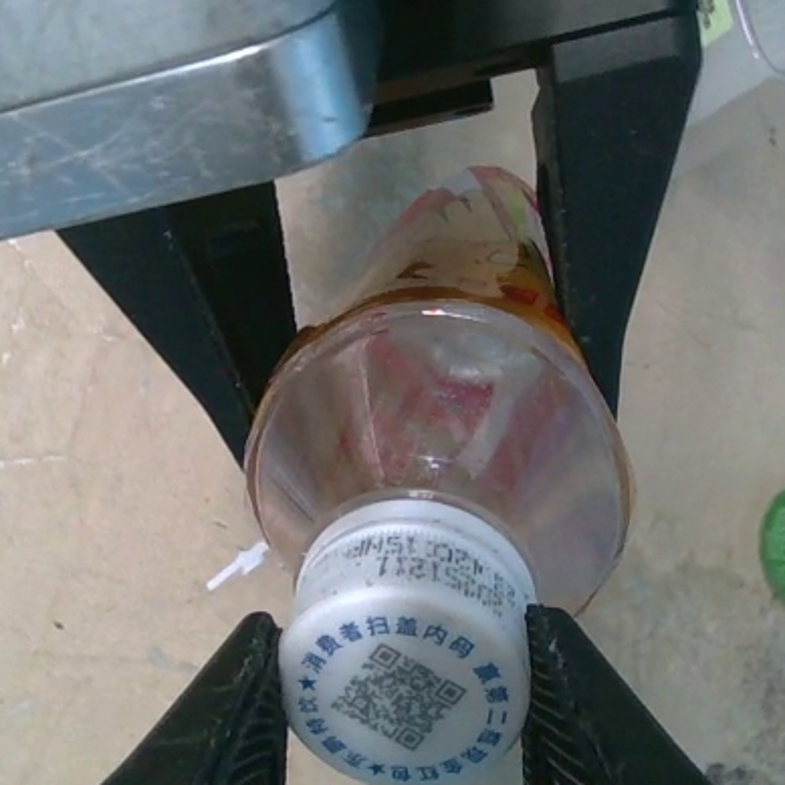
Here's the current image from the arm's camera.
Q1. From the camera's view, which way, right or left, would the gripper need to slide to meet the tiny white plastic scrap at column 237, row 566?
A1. left

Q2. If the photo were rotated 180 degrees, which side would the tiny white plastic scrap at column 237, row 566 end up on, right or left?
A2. right

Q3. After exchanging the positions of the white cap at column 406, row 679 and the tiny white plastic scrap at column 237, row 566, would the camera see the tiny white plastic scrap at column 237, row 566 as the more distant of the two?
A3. no

